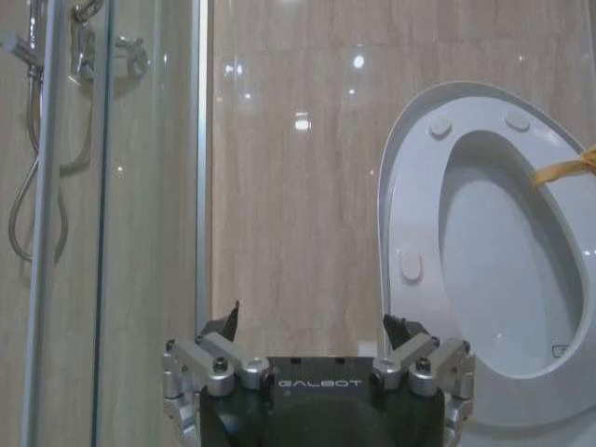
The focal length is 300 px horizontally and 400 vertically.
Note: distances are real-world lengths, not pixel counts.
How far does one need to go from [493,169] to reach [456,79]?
389 millimetres

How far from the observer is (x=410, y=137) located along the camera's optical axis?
21.29 inches

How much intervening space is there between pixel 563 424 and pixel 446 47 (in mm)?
751

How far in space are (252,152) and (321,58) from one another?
29.6 centimetres

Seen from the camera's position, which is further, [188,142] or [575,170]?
[188,142]

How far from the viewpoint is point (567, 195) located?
0.465 metres

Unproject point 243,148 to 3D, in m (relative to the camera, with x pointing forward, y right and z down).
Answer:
(0.866, -0.158, -0.171)

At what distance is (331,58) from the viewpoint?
2.914 ft

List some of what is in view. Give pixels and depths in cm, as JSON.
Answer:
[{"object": "raised lid", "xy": [503, 262], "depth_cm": 51.5}]

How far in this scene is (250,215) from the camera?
832 millimetres

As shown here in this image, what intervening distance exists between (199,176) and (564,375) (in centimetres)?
78.6

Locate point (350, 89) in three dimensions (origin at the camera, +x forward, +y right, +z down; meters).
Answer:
(0.868, 0.151, -0.300)

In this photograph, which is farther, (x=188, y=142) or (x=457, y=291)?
(x=188, y=142)

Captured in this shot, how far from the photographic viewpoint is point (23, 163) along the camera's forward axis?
33.33 inches

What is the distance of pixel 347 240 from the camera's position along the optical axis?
80.1 cm

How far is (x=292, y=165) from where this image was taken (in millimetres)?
847

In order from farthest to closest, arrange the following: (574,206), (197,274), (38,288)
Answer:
(197,274) > (574,206) > (38,288)

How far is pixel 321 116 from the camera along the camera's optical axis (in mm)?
862
